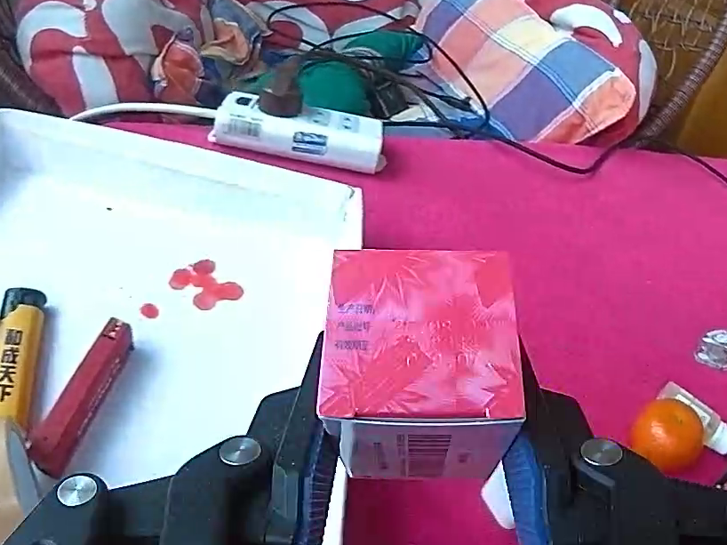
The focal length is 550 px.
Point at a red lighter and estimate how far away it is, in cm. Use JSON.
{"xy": [86, 399], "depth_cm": 18.6}
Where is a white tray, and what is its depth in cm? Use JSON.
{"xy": [86, 208], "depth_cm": 28.9}
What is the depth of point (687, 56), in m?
0.618
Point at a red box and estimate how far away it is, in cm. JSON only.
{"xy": [421, 350], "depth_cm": 8.4}
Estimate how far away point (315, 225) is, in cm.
32.9
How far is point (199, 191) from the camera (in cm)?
31.5
